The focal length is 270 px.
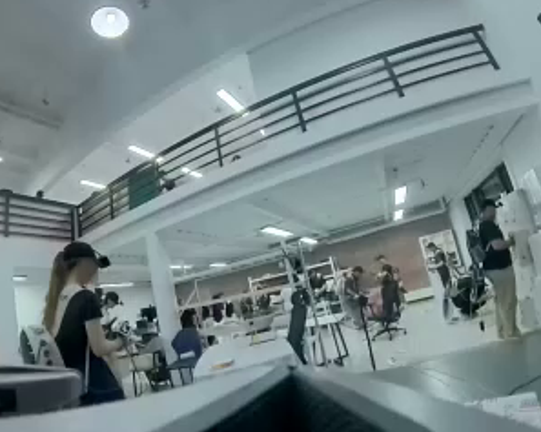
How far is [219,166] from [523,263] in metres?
4.170

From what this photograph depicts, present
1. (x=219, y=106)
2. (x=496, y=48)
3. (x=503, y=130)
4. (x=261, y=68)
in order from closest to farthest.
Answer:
(x=496, y=48), (x=503, y=130), (x=261, y=68), (x=219, y=106)

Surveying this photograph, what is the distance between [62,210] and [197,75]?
3597mm

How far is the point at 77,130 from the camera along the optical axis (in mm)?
5081

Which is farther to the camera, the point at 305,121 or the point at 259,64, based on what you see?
the point at 259,64

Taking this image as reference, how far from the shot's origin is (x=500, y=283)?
2514mm

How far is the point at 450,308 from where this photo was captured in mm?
4358

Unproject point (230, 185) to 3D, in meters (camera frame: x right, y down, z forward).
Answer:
(-0.519, -0.401, 3.534)

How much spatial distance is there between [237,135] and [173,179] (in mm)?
1197

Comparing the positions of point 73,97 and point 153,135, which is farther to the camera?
point 153,135

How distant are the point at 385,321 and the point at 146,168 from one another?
500.2cm

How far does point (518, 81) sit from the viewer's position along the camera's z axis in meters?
2.244

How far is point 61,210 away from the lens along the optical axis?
4.697 m

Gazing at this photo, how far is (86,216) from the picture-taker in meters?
4.955

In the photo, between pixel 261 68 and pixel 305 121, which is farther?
pixel 261 68

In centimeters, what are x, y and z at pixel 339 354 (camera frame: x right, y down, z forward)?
(106.5, 217.7, 389.3)

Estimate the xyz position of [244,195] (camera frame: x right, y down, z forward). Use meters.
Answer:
(-0.325, -0.254, 3.464)

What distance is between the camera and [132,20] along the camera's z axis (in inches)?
143.29

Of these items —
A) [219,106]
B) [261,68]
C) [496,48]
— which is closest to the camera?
[496,48]

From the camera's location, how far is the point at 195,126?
6.113 meters

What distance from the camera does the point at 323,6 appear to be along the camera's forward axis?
145.48 inches

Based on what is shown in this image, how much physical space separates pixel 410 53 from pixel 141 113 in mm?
4792

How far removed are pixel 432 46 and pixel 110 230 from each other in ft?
18.215
